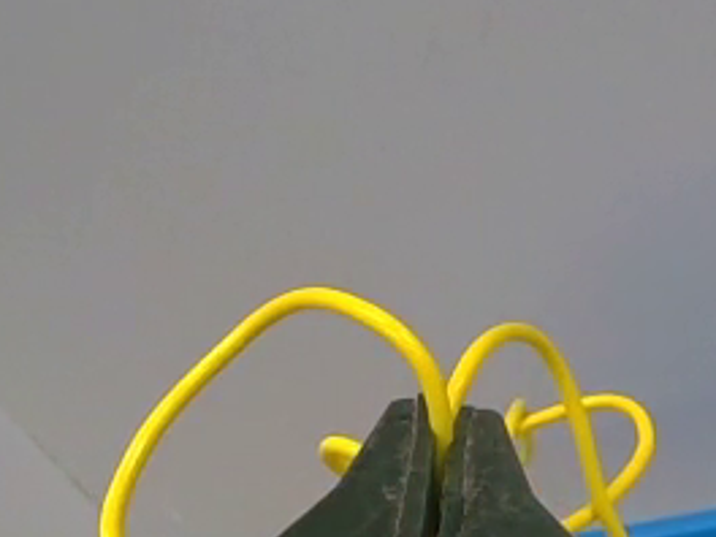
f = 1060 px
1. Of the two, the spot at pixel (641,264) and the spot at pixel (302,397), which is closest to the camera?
the spot at pixel (641,264)
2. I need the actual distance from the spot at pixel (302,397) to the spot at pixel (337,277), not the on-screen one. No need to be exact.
approximately 4 inches
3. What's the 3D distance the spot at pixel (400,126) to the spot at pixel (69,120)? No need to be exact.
approximately 6 inches
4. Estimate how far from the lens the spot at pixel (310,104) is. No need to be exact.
approximately 18 inches
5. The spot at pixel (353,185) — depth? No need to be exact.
approximately 19 inches
